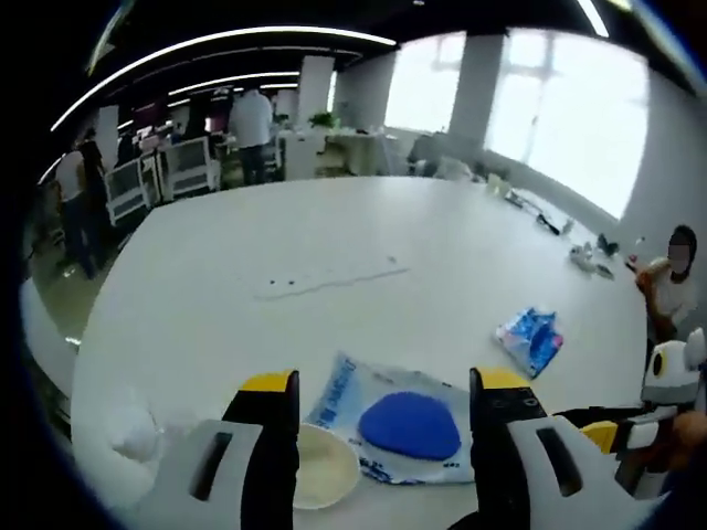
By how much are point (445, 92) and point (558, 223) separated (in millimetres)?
2609

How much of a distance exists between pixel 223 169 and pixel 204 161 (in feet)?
2.608

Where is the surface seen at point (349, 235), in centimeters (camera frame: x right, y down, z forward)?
(-6.0, -8.3, 51.8)

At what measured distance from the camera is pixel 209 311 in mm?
294

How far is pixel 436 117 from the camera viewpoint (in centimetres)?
269.8

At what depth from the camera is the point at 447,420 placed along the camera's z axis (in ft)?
0.707

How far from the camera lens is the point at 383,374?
252mm

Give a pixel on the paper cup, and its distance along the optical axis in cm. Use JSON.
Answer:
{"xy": [320, 469], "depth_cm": 11.9}

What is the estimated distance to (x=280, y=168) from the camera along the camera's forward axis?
8.082 ft

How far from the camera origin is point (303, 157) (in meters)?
2.512

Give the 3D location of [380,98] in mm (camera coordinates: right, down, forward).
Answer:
(76, -3318, 3581)

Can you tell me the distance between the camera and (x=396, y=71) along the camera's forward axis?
117.61 inches

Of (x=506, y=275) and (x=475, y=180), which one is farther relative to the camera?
(x=475, y=180)

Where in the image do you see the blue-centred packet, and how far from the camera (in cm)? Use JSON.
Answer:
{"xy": [403, 425], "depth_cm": 20.7}

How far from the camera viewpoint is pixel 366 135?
267.9 cm

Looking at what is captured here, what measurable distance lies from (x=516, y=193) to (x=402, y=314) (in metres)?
1.319

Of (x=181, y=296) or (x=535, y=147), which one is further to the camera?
(x=535, y=147)

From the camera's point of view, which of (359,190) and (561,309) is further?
(359,190)

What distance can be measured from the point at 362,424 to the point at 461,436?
0.112 metres
